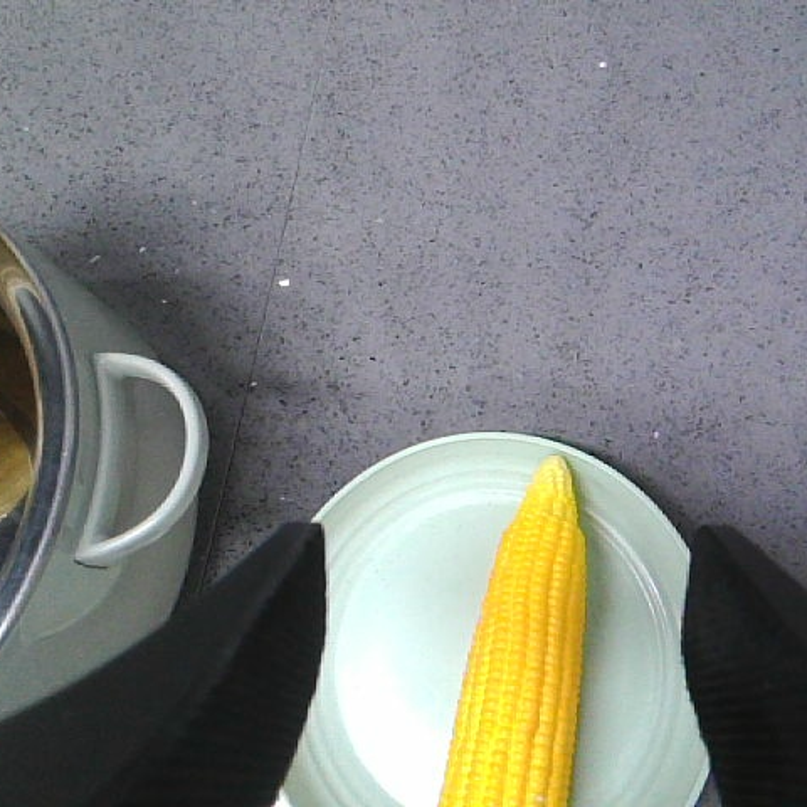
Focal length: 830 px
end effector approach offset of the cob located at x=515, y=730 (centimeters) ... 15.1
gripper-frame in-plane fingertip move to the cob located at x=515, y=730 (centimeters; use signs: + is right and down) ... (0.4, 17.2)
